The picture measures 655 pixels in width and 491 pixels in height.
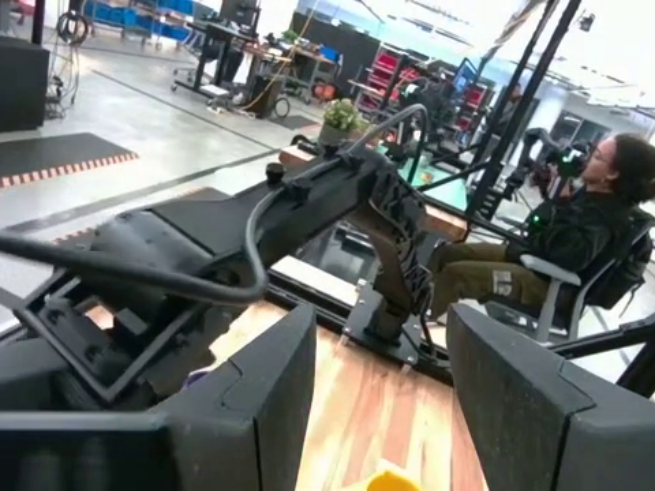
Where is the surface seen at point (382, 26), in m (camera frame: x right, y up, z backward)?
(0.638, 2.515, -5.046)

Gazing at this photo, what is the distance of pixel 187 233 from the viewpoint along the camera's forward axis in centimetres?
23.9

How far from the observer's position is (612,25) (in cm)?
441.6

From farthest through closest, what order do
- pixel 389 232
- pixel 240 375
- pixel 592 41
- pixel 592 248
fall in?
1. pixel 592 41
2. pixel 592 248
3. pixel 389 232
4. pixel 240 375

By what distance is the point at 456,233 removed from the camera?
164.0 cm

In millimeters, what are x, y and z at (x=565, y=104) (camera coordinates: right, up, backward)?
(2683, 1592, -4843)

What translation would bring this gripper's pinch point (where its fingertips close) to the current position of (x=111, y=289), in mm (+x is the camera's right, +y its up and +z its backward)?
(-124, -2, -118)

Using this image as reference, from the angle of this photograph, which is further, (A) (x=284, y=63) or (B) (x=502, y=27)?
(A) (x=284, y=63)

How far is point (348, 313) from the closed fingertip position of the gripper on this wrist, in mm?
660

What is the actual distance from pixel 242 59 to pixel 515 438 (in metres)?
6.037

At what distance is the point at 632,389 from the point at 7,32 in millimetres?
4296

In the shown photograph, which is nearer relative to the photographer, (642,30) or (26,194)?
(26,194)

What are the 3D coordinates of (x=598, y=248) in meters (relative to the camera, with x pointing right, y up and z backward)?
(1.142, -0.014, -1.803)

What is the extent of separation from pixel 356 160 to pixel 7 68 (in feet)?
11.367

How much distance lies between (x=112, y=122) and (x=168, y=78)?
2.086 meters

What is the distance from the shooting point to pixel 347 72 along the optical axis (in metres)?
5.314

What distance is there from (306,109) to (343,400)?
5.461 meters

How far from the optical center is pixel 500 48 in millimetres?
4720

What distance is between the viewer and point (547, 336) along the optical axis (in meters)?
1.989

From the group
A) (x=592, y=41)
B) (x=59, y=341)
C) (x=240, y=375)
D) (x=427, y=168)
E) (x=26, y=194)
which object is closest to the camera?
(x=240, y=375)

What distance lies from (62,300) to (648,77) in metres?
5.734

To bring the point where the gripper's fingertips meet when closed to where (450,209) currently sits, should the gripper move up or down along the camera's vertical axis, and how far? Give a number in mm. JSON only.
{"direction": "up", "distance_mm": 163}

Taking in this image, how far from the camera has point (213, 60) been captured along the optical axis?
18.218ft

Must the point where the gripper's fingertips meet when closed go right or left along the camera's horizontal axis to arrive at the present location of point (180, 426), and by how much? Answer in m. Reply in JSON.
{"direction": "left", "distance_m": 0.027}

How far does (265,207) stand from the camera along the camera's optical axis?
27.8cm

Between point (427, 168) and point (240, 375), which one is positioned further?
point (427, 168)

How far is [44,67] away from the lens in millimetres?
3156
